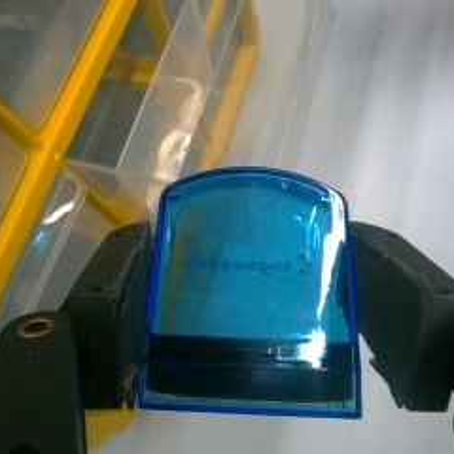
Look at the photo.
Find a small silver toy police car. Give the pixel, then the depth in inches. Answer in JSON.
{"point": null, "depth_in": null}

Give a pixel on the blue case, and its distance along the optical axis in inches. Answer in JSON.
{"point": [248, 275], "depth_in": 3.4}

